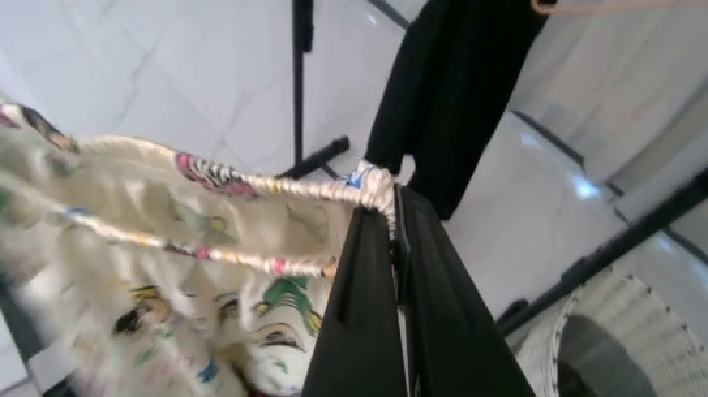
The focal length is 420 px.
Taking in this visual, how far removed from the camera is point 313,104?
147.9cm

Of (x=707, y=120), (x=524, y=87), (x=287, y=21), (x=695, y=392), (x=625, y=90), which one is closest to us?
(x=695, y=392)

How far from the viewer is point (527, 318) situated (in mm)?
809

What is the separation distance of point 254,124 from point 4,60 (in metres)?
0.899

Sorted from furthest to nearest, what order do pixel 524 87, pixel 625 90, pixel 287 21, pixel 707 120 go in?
1. pixel 287 21
2. pixel 524 87
3. pixel 625 90
4. pixel 707 120

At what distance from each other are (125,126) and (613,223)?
5.165 feet

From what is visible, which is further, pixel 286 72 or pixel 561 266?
pixel 286 72

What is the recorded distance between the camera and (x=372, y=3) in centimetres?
183.0

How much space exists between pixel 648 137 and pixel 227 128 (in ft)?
4.123

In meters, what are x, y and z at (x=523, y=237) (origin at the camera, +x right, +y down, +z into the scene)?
(0.512, 0.119, 1.271)

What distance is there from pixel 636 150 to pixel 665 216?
2.776 feet

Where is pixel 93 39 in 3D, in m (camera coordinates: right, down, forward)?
(-0.941, -0.574, 1.526)

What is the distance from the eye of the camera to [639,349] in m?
0.759

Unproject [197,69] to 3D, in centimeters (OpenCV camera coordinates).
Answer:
(-55.3, -45.6, 150.2)

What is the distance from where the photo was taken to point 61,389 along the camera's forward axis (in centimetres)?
48.7

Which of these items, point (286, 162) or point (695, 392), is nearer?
point (695, 392)

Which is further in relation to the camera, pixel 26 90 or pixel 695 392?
pixel 26 90

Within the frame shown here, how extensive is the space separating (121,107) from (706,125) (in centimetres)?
168.4

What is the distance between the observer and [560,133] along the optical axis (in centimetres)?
146.8

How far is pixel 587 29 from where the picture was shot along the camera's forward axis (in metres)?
1.265

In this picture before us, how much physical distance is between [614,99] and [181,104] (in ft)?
4.523

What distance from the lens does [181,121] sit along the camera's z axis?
1.365 metres

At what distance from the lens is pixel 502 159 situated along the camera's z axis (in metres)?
1.438
